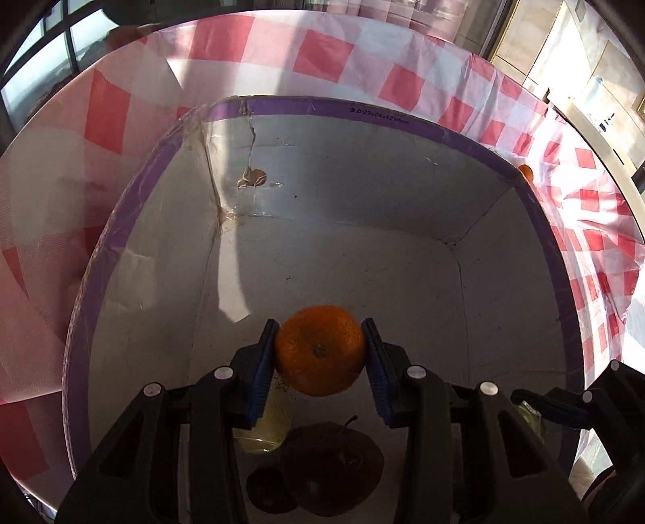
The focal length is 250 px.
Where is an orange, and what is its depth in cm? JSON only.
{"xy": [319, 344], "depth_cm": 9.4}
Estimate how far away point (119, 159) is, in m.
0.129
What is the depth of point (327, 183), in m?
0.191
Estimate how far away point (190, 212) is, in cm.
14.9
